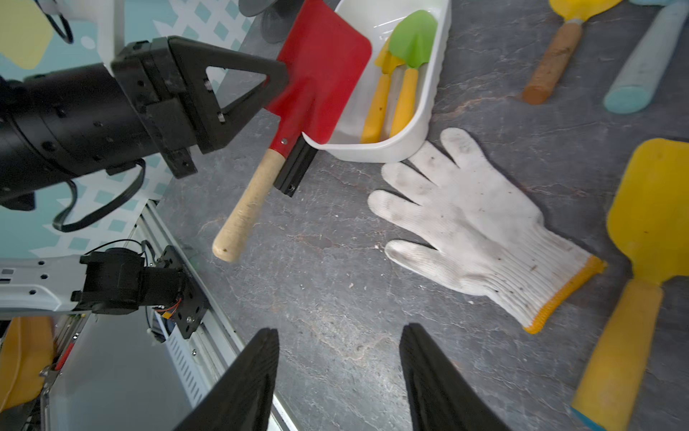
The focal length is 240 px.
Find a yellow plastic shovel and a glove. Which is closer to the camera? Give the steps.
Yellow plastic shovel: at (623, 358), depth ~ 16.7 cm
Glove: at (498, 256), depth ~ 22.5 cm
Comparison: 16.7 < 22.5
Answer: yellow plastic shovel
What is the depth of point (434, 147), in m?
0.29
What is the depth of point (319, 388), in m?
0.29
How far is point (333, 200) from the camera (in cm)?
34.9
